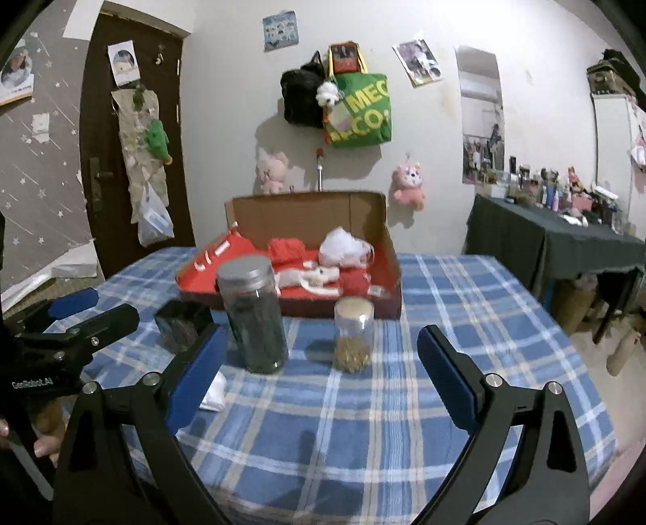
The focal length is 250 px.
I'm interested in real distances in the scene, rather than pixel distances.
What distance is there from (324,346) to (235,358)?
11.5cm

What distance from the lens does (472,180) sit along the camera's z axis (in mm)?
1206

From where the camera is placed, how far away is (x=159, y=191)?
1.21 metres

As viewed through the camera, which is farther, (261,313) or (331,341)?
(331,341)

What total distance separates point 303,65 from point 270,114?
1.162 feet

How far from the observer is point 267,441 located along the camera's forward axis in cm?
17.9

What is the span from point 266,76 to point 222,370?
151.0 centimetres

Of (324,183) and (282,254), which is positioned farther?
(324,183)

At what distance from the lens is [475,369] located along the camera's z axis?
0.231ft

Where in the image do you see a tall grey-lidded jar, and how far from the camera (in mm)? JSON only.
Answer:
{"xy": [252, 319], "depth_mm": 232}

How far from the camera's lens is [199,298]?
367 millimetres

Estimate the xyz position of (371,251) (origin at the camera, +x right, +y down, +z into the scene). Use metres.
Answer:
(0.103, -0.012, 0.506)

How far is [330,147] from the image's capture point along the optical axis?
128.7cm

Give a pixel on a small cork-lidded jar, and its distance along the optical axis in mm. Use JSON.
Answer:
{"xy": [353, 335], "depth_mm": 240}

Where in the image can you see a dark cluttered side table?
[545,238]

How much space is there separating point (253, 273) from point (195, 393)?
0.15 meters

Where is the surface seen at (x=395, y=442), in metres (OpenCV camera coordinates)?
(0.066, 0.165, 0.171)

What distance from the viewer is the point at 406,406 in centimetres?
20.6

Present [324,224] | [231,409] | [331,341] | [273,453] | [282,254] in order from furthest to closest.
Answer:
[324,224] > [282,254] > [331,341] > [231,409] > [273,453]

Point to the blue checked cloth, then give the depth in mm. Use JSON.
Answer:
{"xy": [363, 424], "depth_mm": 193}

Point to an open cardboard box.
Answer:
(388, 242)

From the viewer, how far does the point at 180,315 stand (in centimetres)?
26.1
